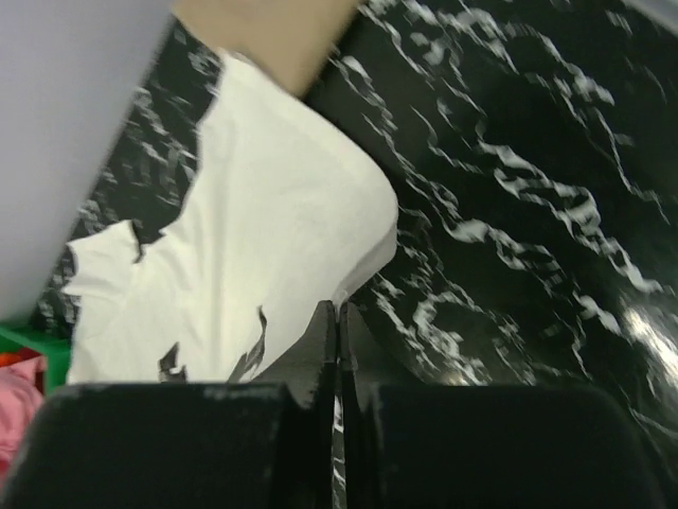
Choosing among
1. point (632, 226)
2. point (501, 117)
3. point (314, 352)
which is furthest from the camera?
point (501, 117)

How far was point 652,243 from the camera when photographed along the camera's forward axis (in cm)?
26.8

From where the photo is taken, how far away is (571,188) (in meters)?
0.292

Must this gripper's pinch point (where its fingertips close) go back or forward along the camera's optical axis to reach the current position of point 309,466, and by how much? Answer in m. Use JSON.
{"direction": "back", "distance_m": 0.091}

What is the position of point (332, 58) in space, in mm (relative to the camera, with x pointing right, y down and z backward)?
(-11, -194, -400)

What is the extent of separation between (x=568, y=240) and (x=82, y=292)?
2.259 feet

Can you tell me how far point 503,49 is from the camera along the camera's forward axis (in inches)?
12.38

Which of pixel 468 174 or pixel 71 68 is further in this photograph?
pixel 71 68

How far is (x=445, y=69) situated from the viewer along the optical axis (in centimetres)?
34.0

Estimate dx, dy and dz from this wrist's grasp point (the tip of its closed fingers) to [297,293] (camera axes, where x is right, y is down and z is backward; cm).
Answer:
(-4.5, 1.5, -27.7)

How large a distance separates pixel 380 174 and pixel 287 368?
11.60 inches

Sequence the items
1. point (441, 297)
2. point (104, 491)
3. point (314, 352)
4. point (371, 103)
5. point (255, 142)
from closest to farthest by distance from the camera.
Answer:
point (104, 491) < point (314, 352) < point (441, 297) < point (371, 103) < point (255, 142)

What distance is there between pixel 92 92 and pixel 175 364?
374 millimetres

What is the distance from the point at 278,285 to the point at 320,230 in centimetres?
8.5

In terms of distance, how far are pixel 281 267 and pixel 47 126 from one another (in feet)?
1.278

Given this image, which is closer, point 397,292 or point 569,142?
point 569,142

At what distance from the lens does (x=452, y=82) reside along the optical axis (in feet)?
1.104

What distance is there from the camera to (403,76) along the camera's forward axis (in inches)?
14.18

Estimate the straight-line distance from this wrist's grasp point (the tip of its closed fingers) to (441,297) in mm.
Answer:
215

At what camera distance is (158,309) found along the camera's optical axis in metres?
0.555

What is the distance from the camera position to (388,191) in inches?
14.08

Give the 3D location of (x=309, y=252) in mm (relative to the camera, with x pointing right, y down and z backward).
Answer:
(-33, -6, -407)

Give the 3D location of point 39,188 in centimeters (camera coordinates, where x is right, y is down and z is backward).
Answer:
(-44.5, -10.4, -60.2)

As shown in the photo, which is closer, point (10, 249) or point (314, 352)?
point (314, 352)

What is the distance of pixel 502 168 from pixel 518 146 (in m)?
0.019

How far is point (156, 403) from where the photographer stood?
0.034 m

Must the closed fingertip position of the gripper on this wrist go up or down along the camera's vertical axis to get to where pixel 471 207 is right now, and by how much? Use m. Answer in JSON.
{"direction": "up", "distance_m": 0.061}
